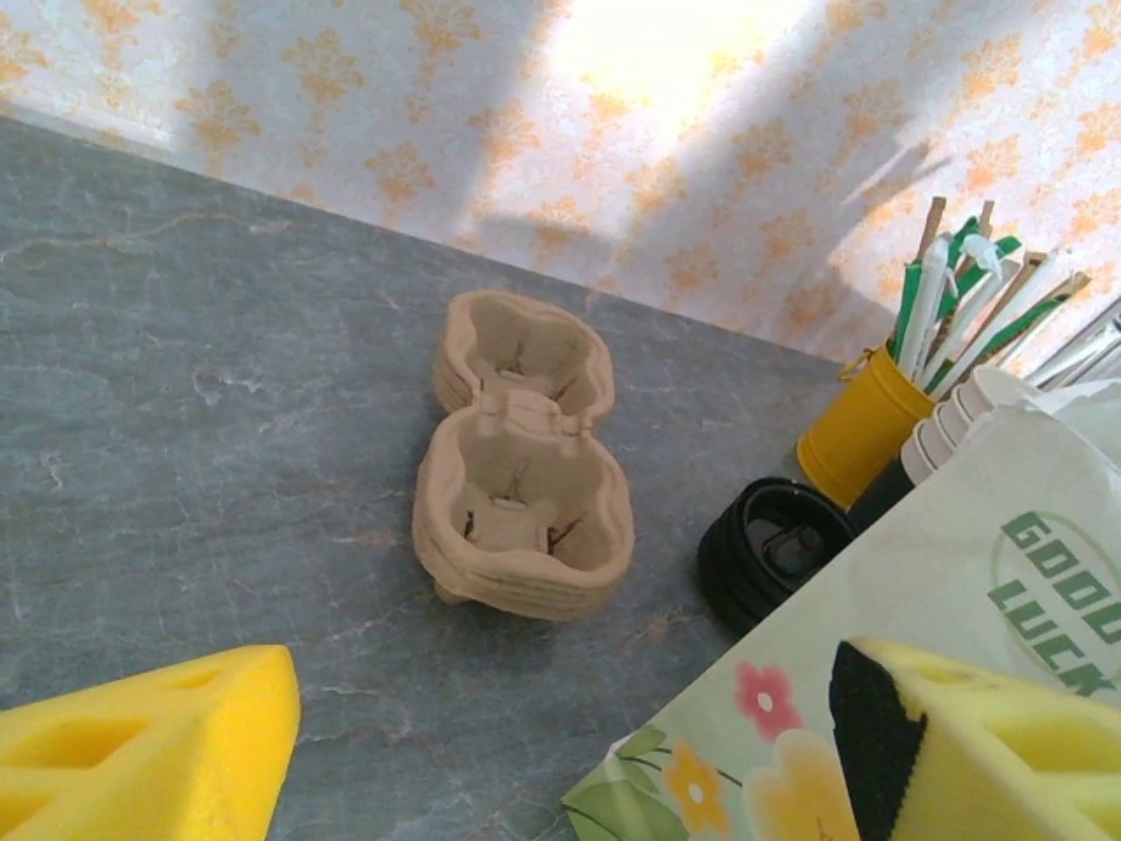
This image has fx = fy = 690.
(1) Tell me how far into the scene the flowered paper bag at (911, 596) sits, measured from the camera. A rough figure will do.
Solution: ~16cm.
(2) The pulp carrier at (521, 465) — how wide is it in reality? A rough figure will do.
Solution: ~10cm.
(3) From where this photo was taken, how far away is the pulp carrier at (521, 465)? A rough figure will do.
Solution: ~37cm.
